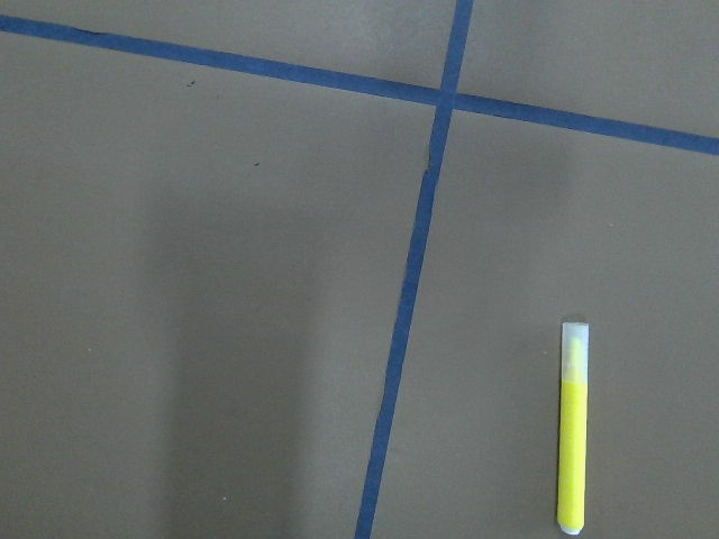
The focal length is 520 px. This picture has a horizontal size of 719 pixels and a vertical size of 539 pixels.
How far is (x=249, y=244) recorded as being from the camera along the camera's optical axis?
1.091 feet

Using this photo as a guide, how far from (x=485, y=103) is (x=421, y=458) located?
23.0 centimetres

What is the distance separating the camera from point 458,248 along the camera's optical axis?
329mm

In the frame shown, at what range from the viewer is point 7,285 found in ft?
1.109

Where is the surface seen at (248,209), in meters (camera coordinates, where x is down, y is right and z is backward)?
(-0.037, -0.071, -0.331)

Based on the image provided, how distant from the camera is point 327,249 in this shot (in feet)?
1.087

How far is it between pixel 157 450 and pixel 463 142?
281 mm

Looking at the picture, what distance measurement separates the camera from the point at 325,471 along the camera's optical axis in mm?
339

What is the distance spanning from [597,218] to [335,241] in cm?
16.5

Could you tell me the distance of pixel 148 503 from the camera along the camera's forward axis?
0.343m

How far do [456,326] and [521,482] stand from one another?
0.110m

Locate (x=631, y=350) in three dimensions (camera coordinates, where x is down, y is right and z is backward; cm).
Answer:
(5.3, 17.2, -32.9)

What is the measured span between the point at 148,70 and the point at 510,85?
228mm

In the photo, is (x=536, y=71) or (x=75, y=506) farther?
(x=75, y=506)

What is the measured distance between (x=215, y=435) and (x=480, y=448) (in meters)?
0.172

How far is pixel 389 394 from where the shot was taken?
0.335 meters

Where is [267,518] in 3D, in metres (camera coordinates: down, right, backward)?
(0.165, -0.061, -0.341)

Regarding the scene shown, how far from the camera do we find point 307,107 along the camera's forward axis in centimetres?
32.7

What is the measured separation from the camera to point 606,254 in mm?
327
